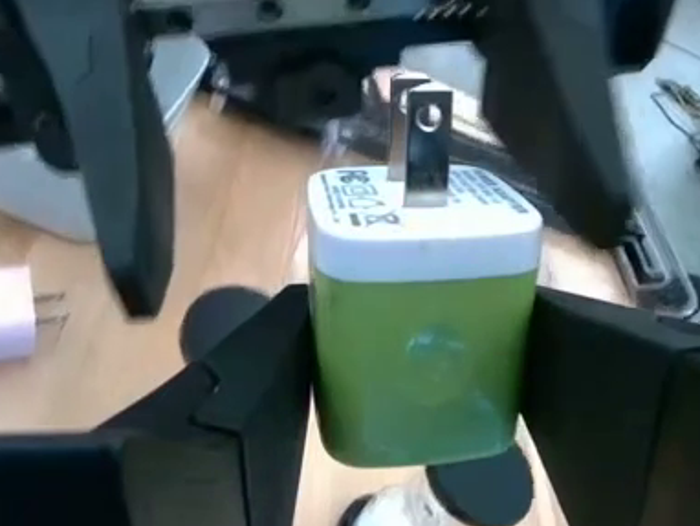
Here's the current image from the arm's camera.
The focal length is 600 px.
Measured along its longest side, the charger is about 56 mm.
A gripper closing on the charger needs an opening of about 31 mm.
